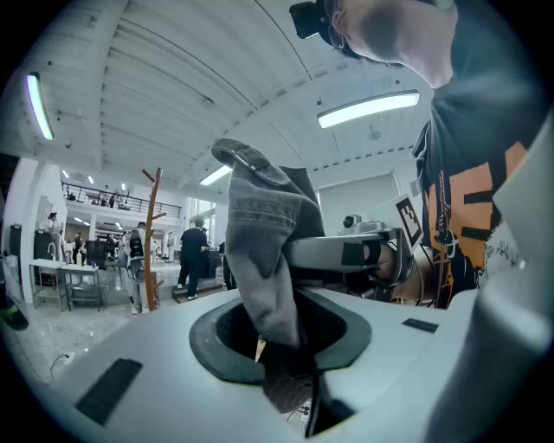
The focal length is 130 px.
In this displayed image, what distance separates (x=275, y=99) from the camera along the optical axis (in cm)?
123.0

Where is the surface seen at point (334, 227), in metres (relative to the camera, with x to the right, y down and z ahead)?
(1.352, 0.162, 2.925)

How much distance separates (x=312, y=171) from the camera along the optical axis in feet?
9.894

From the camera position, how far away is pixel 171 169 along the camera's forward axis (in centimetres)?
232.7

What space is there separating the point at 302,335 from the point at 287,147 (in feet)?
8.201

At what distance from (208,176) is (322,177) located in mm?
2481

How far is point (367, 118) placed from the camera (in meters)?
1.395

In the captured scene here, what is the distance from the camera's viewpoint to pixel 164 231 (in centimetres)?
522.1

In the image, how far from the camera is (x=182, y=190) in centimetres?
302.3

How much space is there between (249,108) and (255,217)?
6.306 ft

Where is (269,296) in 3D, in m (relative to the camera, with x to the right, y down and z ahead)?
(-0.005, 0.051, 0.080)

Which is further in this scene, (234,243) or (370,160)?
(370,160)

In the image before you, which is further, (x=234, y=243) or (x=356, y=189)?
(x=356, y=189)

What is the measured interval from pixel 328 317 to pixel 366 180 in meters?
3.359

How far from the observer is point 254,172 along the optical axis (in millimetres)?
102

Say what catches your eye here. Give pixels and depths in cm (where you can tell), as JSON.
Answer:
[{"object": "coat rack", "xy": [148, 246]}, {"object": "cap", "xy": [265, 252], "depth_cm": 8.9}]

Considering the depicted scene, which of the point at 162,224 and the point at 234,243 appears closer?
the point at 234,243

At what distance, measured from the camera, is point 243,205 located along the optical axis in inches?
3.63
